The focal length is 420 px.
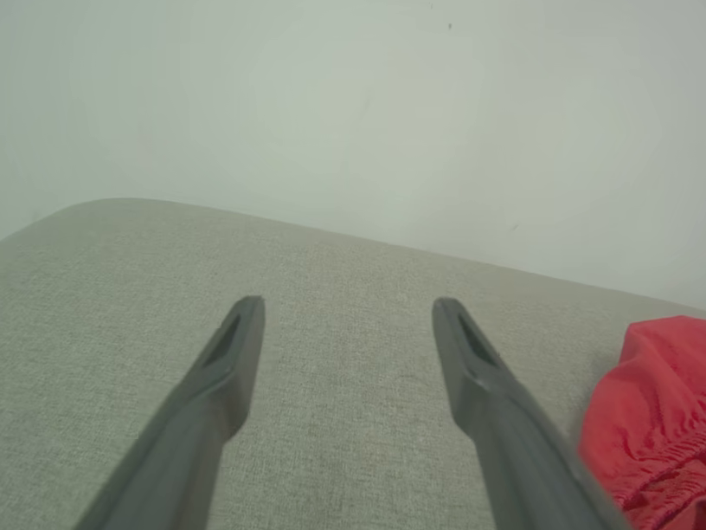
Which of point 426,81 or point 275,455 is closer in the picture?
point 275,455

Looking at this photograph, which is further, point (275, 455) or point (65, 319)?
point (65, 319)

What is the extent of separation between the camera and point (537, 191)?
65.7 centimetres

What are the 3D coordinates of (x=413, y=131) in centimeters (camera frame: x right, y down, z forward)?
(8.7, -19.2, 62.6)

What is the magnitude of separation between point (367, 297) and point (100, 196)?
548mm

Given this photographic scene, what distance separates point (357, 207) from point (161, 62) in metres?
0.348

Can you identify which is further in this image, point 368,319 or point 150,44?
point 150,44

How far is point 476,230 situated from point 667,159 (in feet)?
0.944

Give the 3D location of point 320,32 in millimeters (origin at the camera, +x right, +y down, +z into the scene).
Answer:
(-43, -310, 578)

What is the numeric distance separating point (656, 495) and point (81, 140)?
2.557 ft

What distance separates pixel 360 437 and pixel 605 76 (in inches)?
23.93

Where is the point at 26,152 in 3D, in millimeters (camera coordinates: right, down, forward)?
(-521, -181, 646)

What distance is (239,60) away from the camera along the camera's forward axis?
1.942ft

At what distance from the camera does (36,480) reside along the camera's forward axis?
0.177 m

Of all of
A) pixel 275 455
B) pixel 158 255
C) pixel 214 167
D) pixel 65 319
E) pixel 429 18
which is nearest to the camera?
pixel 275 455

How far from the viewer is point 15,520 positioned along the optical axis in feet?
0.529

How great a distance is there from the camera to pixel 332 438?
22.6 cm

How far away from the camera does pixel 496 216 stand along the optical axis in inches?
26.57

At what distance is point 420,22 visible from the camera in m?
0.572

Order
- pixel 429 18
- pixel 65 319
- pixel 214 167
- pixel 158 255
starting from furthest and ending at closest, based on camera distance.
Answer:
1. pixel 214 167
2. pixel 429 18
3. pixel 158 255
4. pixel 65 319

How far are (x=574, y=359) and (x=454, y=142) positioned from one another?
391 mm

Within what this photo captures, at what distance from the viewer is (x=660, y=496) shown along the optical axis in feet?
0.610

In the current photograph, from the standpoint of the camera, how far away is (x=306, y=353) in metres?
0.278
